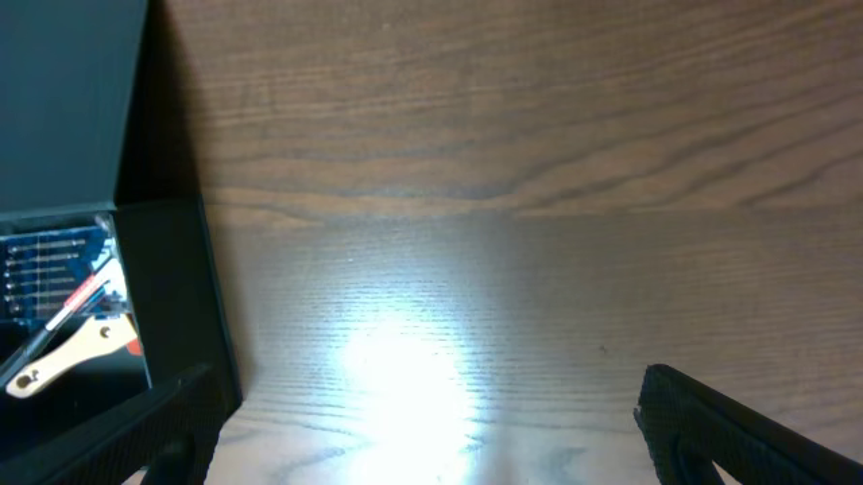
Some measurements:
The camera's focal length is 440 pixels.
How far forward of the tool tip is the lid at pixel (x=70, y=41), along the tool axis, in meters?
Around 0.262 m.
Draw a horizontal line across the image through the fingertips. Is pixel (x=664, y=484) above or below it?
Below.
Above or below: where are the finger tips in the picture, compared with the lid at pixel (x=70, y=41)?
Below.
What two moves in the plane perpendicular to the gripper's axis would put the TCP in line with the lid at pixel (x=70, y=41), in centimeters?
Left: 25.3 cm, up: 7.3 cm.
